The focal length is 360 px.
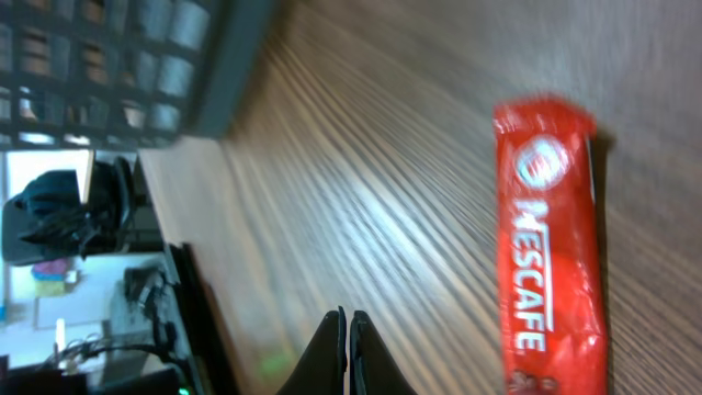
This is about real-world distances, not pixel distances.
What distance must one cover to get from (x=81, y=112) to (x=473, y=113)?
0.239m

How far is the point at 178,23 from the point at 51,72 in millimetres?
76

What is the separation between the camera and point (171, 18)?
21.5 centimetres

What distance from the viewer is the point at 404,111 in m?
0.160

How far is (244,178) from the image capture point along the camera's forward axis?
0.274m

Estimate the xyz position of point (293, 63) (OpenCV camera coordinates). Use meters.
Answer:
(-0.034, -0.085, 0.226)

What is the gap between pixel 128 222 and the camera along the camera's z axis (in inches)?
82.43

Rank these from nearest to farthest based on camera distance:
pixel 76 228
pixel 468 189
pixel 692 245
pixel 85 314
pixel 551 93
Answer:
pixel 692 245, pixel 551 93, pixel 468 189, pixel 76 228, pixel 85 314

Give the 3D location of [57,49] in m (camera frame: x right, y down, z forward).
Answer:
(-0.160, -0.081, 0.194)

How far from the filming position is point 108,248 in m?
2.104

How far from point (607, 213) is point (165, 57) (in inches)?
9.94

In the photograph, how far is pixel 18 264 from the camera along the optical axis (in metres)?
1.900

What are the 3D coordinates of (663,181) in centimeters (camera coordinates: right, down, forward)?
(8.5, -0.4, 9.4)

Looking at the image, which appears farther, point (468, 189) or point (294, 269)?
point (294, 269)

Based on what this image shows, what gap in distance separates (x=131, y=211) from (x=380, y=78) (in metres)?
2.319

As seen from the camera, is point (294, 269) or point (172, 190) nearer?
point (294, 269)

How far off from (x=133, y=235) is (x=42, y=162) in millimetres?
653

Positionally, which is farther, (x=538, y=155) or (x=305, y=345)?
(x=305, y=345)

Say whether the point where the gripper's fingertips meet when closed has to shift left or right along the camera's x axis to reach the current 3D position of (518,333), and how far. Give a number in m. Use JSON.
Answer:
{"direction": "right", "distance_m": 0.054}

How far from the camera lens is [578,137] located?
3.99 inches

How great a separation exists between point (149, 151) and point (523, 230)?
50.1 centimetres

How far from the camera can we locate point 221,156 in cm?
30.6

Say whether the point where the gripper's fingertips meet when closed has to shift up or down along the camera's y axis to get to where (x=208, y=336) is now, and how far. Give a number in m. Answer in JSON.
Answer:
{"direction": "down", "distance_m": 0.087}

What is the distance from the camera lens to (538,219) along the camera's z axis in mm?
107

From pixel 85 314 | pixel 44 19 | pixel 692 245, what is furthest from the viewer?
pixel 85 314

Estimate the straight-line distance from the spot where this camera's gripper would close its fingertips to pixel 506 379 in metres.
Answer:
0.062

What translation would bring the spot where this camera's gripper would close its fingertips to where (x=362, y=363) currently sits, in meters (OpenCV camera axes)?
(0.003, -0.004, -0.030)
